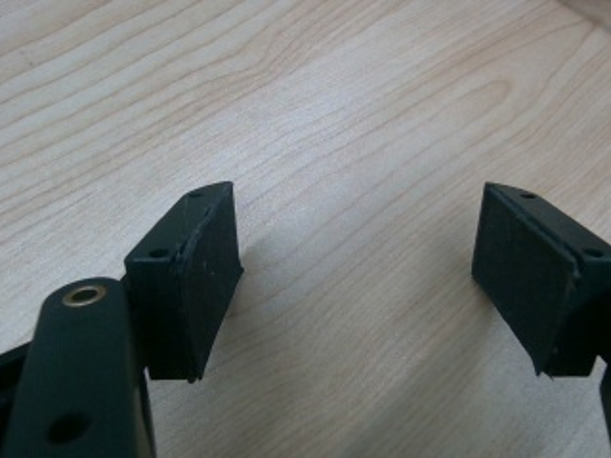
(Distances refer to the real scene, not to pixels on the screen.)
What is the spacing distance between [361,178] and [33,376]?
0.087 metres

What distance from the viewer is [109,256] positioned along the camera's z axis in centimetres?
10.9

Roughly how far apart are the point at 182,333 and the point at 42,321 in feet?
0.066

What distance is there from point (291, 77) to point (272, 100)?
11 millimetres

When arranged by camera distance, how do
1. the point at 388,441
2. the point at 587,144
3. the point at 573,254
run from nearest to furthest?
the point at 573,254, the point at 388,441, the point at 587,144

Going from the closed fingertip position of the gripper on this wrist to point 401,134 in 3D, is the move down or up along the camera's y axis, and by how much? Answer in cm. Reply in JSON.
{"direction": "up", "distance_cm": 2.4}

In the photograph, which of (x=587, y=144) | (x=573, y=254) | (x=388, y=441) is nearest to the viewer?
(x=573, y=254)

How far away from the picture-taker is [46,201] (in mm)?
117

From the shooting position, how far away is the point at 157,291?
0.069 metres

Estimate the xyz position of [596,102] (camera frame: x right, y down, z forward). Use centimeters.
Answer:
(9.3, -4.1, 12.5)

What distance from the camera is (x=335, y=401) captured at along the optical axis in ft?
0.300

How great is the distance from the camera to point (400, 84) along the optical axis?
0.430ft

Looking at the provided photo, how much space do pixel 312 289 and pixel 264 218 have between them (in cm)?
2.4

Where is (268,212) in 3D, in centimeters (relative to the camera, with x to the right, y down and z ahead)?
(-1.0, -0.4, 11.3)

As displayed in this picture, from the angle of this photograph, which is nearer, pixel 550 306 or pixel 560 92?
pixel 550 306

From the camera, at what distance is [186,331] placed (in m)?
0.072

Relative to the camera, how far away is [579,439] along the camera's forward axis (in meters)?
0.085

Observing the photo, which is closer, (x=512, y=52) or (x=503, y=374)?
(x=503, y=374)

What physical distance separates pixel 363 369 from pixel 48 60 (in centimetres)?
13.9

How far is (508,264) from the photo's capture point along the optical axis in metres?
0.080

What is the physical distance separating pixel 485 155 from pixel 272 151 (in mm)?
63

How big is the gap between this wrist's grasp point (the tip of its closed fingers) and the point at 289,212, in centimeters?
1.7

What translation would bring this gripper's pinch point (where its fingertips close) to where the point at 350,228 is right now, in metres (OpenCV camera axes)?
(0.000, 0.004, 0.003)

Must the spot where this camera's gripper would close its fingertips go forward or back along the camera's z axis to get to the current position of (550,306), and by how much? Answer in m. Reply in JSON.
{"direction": "back", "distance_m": 0.039}

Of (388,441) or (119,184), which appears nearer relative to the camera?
(388,441)

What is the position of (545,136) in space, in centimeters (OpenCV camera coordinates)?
(7.3, -2.8, 12.0)

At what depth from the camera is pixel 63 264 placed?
0.357 ft
